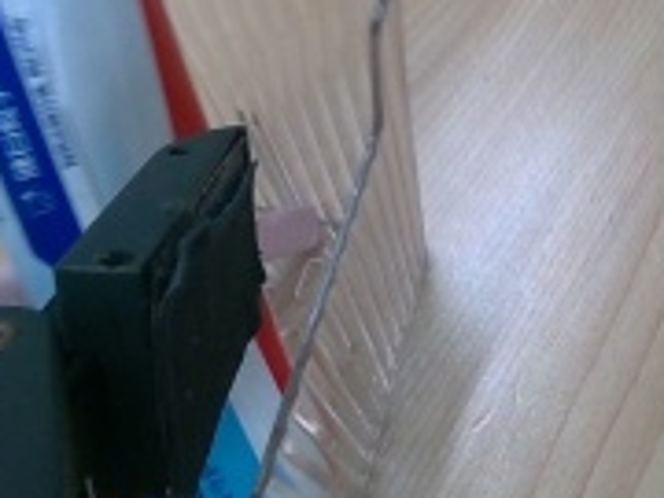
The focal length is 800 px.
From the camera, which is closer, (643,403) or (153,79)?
(153,79)

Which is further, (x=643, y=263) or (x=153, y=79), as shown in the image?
(x=643, y=263)

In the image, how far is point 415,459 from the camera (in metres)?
0.199

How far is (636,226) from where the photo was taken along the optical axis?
8.28 inches

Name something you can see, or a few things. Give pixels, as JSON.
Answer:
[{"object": "clear ribbed holder", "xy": [363, 178]}]

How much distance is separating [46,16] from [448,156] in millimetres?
133

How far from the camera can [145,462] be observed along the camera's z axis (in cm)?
8.3

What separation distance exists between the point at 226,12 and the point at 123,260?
91 millimetres

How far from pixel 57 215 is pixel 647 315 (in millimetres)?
143

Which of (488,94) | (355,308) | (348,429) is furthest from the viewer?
(488,94)

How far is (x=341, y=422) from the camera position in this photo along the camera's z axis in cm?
16.7

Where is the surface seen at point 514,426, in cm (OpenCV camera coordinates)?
(4.5, 4.4, 19.7)

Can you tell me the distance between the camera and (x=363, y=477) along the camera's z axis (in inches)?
7.68

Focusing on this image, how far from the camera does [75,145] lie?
0.128 metres

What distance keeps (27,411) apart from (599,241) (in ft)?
0.568

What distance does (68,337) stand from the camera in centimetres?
7.9

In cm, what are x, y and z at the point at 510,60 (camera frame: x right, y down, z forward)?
(5.6, -5.8, 24.1)

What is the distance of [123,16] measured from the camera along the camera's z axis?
13.0cm
